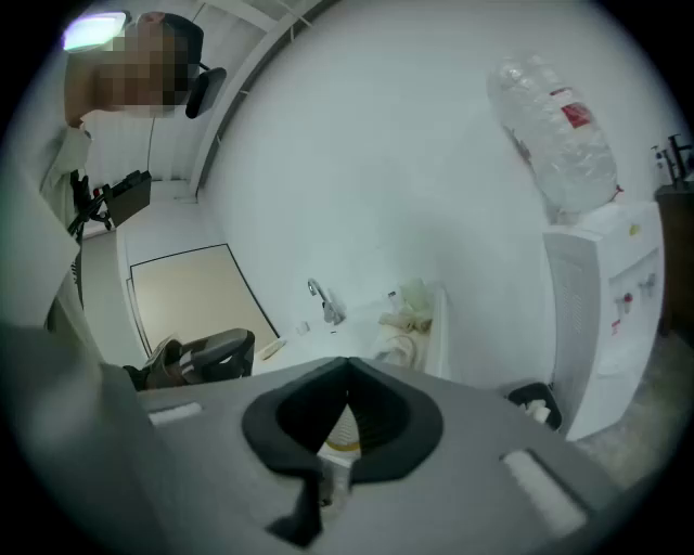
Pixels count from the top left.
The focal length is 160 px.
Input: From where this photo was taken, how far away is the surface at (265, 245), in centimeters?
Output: Around 104.0 cm.
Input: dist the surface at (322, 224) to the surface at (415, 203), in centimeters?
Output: Somewhere around 43.1 cm.
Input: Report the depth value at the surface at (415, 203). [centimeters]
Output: Close to 53.3 cm.
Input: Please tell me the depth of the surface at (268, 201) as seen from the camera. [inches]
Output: Roughly 36.1 in.
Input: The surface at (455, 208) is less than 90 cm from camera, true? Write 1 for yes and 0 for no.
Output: 1
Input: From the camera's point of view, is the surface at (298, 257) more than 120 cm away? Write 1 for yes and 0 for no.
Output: 0
